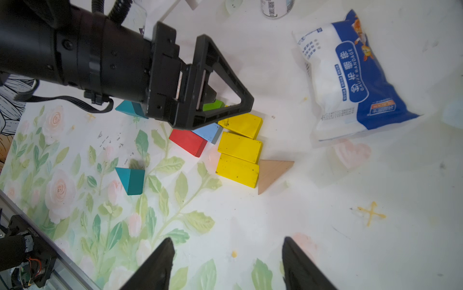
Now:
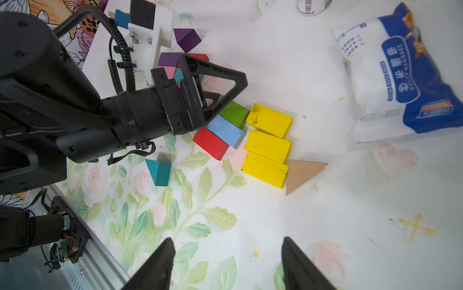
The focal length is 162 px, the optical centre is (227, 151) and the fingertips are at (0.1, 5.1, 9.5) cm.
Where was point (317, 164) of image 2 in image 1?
[285, 163]
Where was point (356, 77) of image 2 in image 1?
[315, 79]
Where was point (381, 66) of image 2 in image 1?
[336, 69]
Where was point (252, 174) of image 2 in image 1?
[226, 176]
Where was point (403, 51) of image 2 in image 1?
[353, 55]
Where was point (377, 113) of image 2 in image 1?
[335, 113]
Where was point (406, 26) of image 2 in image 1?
[355, 32]
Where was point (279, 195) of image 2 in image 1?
[253, 195]
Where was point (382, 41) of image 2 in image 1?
[335, 45]
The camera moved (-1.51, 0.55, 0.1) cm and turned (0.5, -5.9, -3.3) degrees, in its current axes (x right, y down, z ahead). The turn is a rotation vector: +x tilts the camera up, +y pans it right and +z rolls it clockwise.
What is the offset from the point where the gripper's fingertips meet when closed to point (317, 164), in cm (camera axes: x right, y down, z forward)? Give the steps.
Same point in image 1: (285, 163)
Lens distortion: small
With the camera's turn undone = (285, 163) rotated by (-0.5, 5.9, 3.3) degrees = (304, 169)
Parallax in x = 304 - 317 = -13 px
Pixels from centre = 304 - 227 = 77 px
Depth = (focal length * move right - pixels from centre * move ahead) / parallax = (162 * (-1.51) - 77 * 0.1) / (-13) = (-244.62 - 7.7) / (-13) = -252.32 / (-13) = 19.4 cm
Right of the camera = (x - centre x) * depth / focal length = (317 - 227) * 19.4 / 162 = 10.8 cm
Down from the camera = (y - centre y) * depth / focal length = (164 - 151) * 19.4 / 162 = 1.6 cm
From the fingertips = (right, down, depth) - fingertips = (10.8, 1.6, 19.4) - (0.1, 5.1, 9.5) = (10.7, -3.5, 9.9) cm
Is that point where the fingertips would close? no
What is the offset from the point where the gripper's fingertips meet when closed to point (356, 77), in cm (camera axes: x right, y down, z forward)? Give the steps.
Same point in image 1: (315, 79)
Lens distortion: small
With the camera's turn undone = (315, 79) rotated by (-0.5, 5.9, 3.3) degrees = (342, 82)
Parallax in x = 342 - 356 = -14 px
Pixels from centre = 342 - 227 = 115 px
Depth = (focal length * move right - pixels from centre * move ahead) / parallax = (162 * (-1.51) - 115 * 0.1) / (-14) = (-244.62 - 11.5) / (-14) = -256.12 / (-14) = 18.3 cm
Right of the camera ~ 14.6 cm
Down from the camera ~ -7.7 cm
From the fingertips = (right, down, depth) - fingertips = (14.6, -7.7, 18.3) - (0.1, 5.1, 9.5) = (14.5, -12.8, 8.8) cm
Is that point where the fingertips would close? no
